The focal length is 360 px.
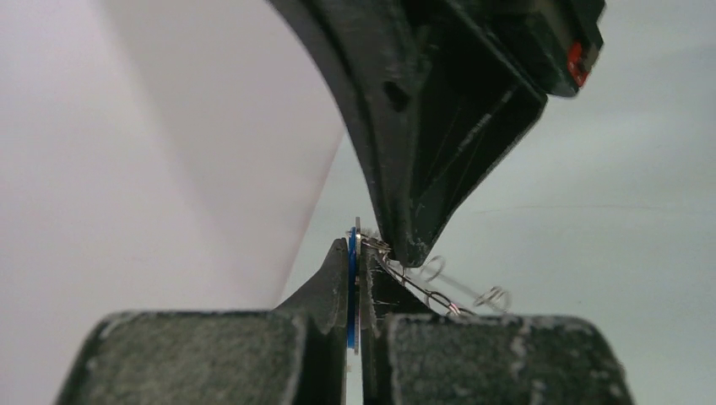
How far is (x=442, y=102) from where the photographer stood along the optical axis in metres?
0.113

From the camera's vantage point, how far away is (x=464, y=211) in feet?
1.640

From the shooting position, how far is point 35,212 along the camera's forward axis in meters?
0.483

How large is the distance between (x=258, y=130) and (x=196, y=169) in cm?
13.8

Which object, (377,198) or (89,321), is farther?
(89,321)

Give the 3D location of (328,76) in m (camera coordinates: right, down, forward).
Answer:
(-0.009, -0.038, 0.108)

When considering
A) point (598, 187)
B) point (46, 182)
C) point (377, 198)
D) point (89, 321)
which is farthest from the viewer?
point (89, 321)

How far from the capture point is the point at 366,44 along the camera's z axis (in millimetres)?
84

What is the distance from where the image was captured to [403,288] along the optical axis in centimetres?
9.4

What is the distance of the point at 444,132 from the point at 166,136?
58.2 cm

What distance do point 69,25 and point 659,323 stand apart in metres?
0.774

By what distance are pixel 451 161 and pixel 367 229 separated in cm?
44.6

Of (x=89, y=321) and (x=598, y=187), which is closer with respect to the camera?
(x=598, y=187)

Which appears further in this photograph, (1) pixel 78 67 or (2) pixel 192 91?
(2) pixel 192 91

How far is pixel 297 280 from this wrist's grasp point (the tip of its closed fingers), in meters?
0.577

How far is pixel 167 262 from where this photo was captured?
589mm

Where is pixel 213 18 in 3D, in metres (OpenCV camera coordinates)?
(-0.256, -0.322, 0.627)

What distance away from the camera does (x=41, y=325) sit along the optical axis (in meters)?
0.489

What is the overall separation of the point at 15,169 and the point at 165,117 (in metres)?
0.199

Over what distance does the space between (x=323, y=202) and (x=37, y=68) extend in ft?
1.572

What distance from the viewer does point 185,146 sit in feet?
1.979

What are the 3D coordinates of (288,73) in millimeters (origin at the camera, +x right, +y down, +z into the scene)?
(-144, -258, 725)

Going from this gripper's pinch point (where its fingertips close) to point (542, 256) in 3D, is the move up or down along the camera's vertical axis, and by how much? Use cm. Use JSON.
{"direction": "down", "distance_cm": 4.0}

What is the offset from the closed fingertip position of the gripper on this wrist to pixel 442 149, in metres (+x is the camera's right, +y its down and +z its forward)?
(0.029, -0.037, -0.026)

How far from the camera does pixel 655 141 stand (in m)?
0.372

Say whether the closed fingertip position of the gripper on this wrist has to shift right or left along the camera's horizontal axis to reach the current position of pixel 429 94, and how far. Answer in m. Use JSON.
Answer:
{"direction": "right", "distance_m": 0.022}

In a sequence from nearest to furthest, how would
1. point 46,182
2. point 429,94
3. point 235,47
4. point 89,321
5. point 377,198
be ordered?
point 429,94 → point 377,198 → point 46,182 → point 89,321 → point 235,47
